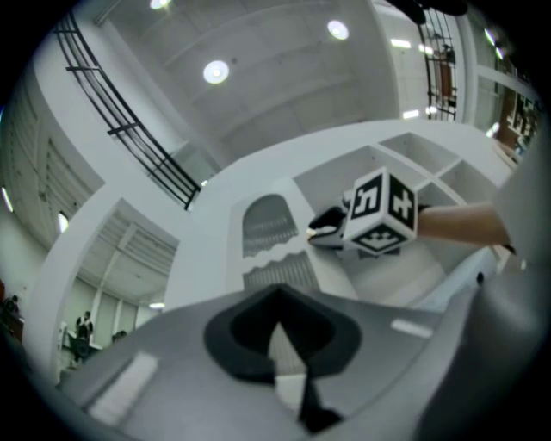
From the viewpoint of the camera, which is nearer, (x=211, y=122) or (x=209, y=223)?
(x=209, y=223)

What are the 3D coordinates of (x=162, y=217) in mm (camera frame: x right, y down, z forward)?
(-1247, -34, 1148)

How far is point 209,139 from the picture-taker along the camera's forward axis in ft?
10.328

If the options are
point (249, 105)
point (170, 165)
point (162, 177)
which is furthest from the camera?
point (249, 105)

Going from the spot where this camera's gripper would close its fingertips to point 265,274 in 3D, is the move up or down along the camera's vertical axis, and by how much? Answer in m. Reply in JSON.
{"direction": "down", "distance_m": 0.080}

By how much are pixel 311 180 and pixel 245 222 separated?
1.091 feet

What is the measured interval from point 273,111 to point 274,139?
97.1 centimetres

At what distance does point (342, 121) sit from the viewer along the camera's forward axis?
3.908 m

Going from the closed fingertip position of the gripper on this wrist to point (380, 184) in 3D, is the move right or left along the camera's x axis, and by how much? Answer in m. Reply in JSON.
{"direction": "right", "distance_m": 0.109}

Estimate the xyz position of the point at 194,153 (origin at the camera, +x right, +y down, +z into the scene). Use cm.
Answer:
(-273.5, -221.9, 360.4)

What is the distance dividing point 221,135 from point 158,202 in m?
3.737

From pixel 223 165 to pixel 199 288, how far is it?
3.569 m

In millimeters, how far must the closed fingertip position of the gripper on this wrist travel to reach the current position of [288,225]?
263

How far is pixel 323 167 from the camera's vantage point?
514 millimetres

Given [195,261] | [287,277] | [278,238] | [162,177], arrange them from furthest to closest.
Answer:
[162,177]
[195,261]
[278,238]
[287,277]

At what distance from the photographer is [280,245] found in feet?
1.093

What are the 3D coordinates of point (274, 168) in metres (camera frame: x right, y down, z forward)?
(-0.026, -0.526, 1.253)

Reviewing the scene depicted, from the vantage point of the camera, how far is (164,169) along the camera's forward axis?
1.615 meters

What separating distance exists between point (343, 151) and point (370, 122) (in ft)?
2.615

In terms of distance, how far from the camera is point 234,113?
3317 millimetres

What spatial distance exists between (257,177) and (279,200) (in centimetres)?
94.2

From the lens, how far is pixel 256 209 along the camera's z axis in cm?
47.8

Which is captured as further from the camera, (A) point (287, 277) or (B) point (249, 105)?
(B) point (249, 105)

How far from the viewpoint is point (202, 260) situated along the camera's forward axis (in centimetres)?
86.9

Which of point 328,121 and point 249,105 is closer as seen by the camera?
point 249,105

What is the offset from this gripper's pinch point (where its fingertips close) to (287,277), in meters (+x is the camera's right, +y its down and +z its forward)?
(0.017, 0.075, 0.168)

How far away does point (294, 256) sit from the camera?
30.1 cm
